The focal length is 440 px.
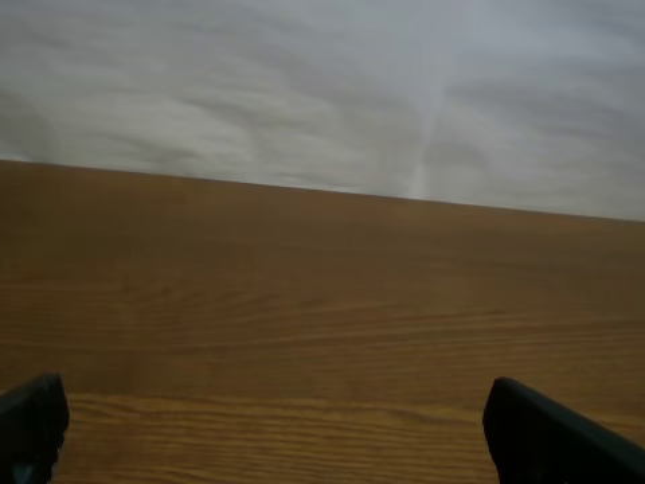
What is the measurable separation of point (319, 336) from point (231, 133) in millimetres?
343

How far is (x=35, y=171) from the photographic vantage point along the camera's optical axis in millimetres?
549

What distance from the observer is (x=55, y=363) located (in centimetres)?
29.5

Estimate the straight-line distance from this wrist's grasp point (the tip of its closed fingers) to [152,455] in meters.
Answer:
0.21

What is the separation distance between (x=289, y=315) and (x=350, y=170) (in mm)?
321

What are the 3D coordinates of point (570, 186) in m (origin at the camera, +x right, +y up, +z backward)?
(0.381, 0.086, -0.724)

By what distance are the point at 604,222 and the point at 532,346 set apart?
1.391ft

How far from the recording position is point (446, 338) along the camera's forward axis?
410 millimetres

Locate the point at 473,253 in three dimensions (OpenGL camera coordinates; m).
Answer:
(0.186, -0.014, -0.568)

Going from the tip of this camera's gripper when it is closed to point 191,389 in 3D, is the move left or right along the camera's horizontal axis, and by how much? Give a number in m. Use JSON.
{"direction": "left", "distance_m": 0.082}

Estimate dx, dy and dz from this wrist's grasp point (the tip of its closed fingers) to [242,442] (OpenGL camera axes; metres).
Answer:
(-0.040, -0.094, -0.180)

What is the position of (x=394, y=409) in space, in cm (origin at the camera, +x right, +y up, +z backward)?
(5.1, -12.2, -32.6)

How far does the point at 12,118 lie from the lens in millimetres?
531

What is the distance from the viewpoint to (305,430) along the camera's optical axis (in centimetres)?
29.3

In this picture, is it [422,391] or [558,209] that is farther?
[558,209]

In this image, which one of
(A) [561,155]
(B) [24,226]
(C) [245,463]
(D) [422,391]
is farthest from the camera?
(A) [561,155]

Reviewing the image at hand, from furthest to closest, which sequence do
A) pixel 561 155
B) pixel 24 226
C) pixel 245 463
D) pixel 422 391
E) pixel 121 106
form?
pixel 561 155 → pixel 121 106 → pixel 24 226 → pixel 422 391 → pixel 245 463

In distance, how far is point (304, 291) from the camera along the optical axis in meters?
0.43

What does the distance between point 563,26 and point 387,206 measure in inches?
12.46

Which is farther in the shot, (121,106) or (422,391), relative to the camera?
(121,106)

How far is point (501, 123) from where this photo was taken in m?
0.65

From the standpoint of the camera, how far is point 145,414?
10.88 inches

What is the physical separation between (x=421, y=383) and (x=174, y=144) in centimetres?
44.6

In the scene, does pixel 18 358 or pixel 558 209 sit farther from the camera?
pixel 558 209

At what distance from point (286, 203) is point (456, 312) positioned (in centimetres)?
26.5

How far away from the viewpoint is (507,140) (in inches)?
26.32

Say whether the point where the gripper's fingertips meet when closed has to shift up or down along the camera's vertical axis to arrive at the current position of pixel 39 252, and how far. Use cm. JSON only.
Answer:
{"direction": "up", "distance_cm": 2.6}
